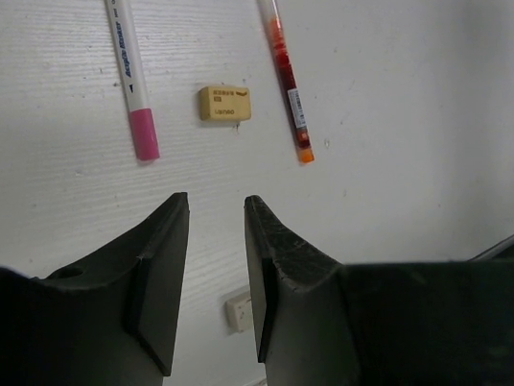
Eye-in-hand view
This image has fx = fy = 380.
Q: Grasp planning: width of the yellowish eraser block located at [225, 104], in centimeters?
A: 2.3 cm
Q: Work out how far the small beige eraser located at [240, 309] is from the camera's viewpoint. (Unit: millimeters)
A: 250 mm
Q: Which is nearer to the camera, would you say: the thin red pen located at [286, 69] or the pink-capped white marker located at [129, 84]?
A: the pink-capped white marker
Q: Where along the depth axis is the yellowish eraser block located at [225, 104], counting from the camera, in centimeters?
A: 24.8 cm
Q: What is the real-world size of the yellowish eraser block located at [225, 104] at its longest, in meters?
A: 0.036 m
